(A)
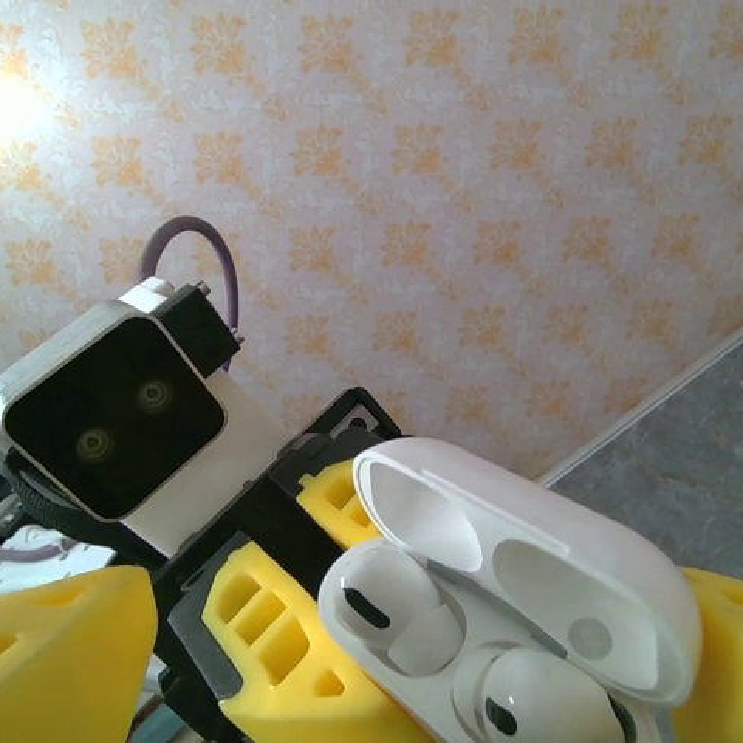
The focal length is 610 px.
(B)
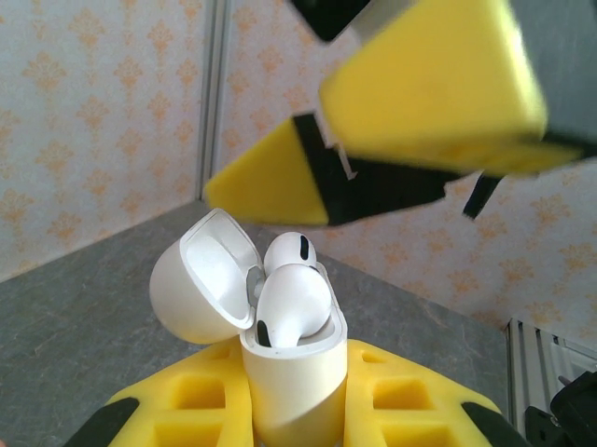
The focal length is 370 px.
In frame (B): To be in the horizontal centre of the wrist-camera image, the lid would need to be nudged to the right.
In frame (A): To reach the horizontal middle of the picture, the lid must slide left.
